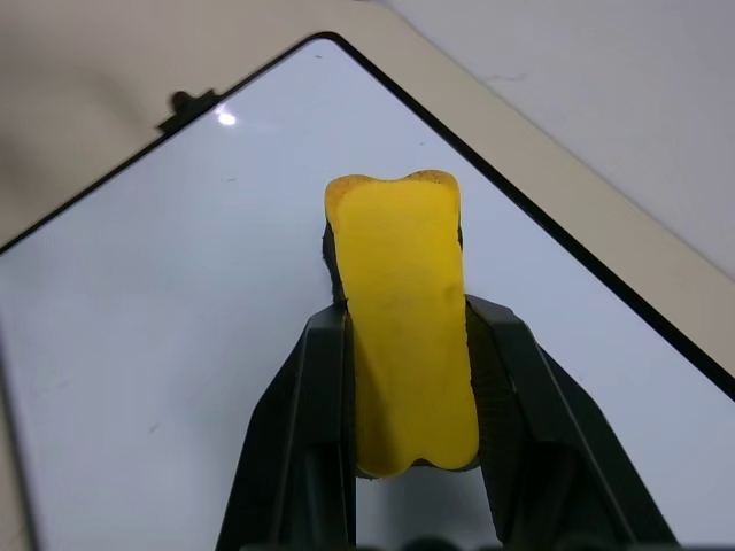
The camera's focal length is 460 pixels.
Straight-line distance, the eraser near x=402, y=327 to pixel x=439, y=155? about 10.7 cm
I need to know if the eraser near x=402, y=327 is closer than 20 cm to the camera. yes
Checking: how far is pixel x=459, y=92 from my camera right now? about 21.5 cm
